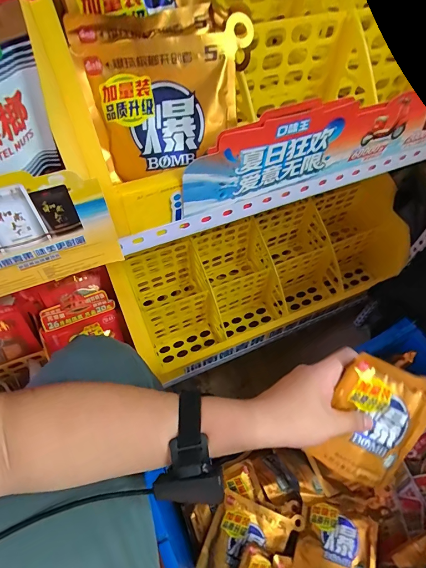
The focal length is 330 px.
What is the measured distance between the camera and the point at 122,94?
27.6cm

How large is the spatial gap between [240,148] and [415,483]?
69.3 centimetres

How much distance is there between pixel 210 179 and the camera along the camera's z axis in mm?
306

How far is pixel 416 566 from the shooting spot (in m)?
0.51

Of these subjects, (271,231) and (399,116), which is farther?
(271,231)

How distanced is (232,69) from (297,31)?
0.444ft

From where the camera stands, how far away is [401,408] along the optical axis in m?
0.36

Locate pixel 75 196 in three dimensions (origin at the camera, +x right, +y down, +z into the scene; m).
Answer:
(-0.110, -0.070, 0.261)

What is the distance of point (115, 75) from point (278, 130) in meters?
0.14

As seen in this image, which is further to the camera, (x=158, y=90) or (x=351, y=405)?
(x=351, y=405)

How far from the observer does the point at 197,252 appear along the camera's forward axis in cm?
72.6

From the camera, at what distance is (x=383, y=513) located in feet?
1.89

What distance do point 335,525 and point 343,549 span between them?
3.3 centimetres

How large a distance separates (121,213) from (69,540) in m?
0.34

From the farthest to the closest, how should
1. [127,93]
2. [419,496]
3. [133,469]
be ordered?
1. [419,496]
2. [133,469]
3. [127,93]

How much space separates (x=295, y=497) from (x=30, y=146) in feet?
2.19

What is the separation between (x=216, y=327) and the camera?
0.78 metres

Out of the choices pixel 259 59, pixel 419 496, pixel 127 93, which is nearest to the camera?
pixel 127 93

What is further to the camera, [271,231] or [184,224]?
[271,231]

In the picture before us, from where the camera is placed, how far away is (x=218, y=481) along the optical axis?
0.33 metres

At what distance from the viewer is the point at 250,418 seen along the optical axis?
32.0 cm

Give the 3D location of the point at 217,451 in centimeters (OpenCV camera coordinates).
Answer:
(0.4, 16.3, 31.8)

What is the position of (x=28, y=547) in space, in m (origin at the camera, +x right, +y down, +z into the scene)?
(-0.186, 0.265, 0.330)
